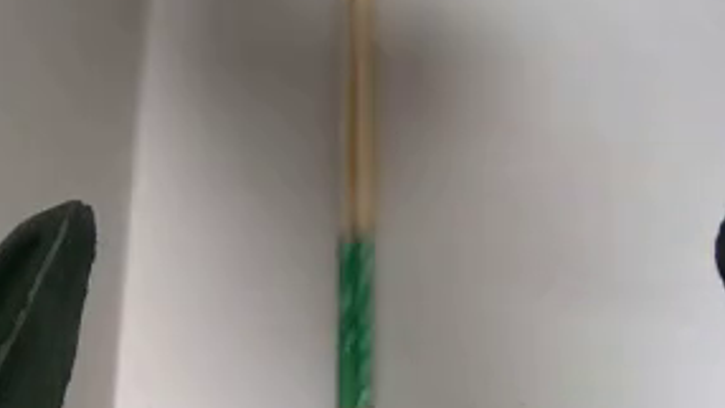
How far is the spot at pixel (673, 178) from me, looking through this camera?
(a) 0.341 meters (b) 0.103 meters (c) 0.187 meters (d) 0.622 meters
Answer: a
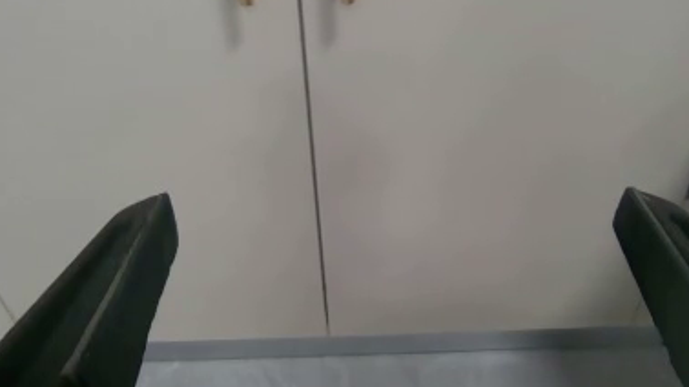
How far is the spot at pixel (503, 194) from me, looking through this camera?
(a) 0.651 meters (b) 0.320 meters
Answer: a
